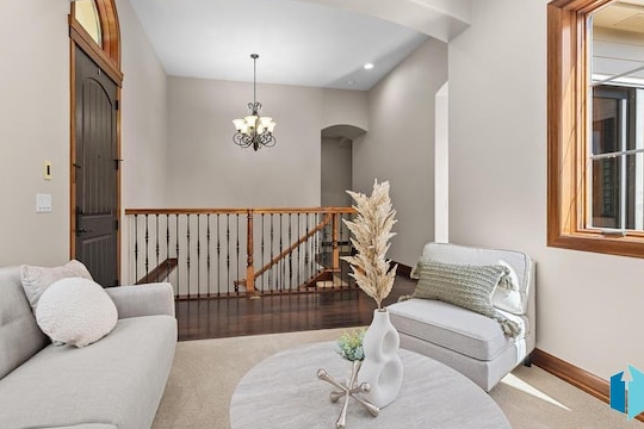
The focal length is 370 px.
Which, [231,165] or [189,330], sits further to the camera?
[231,165]

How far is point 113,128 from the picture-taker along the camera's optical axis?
3536 mm

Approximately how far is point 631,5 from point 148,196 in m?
5.05

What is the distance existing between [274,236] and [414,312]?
14.9 feet

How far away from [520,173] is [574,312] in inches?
39.3

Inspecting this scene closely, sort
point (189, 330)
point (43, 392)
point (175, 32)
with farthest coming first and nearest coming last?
1. point (175, 32)
2. point (189, 330)
3. point (43, 392)

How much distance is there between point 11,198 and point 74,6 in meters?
1.67

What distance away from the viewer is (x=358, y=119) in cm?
705

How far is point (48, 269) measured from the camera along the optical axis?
1.77 m

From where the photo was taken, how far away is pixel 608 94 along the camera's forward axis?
240 centimetres

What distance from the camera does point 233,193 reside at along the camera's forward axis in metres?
6.47

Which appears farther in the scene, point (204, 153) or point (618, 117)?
point (204, 153)

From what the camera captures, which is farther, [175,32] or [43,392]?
[175,32]

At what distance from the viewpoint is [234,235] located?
650 cm

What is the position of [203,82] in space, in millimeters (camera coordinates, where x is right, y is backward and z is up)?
(-2071, -6254, 2289)

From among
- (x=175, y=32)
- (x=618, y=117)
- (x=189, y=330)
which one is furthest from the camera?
(x=175, y=32)

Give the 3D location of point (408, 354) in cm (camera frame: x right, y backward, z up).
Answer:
(39, -172, -64)

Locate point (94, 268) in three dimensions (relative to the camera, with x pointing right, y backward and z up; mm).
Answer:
(-1987, -3100, -474)

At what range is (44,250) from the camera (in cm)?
230

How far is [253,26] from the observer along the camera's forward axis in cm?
434

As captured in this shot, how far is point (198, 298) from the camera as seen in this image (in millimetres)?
4141

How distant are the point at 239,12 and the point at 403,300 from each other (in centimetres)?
347

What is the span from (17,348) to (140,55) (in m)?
3.89
